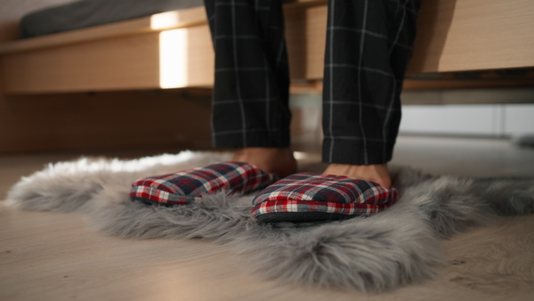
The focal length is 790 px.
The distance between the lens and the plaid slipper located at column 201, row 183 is 1080 mm.
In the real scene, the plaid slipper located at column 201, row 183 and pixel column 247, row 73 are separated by 233 mm, point to point.
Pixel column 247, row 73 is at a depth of 1232 mm.
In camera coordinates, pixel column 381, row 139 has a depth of 1102 mm.
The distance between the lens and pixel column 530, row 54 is 1081 mm.
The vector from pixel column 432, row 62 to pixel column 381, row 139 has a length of 171 mm.
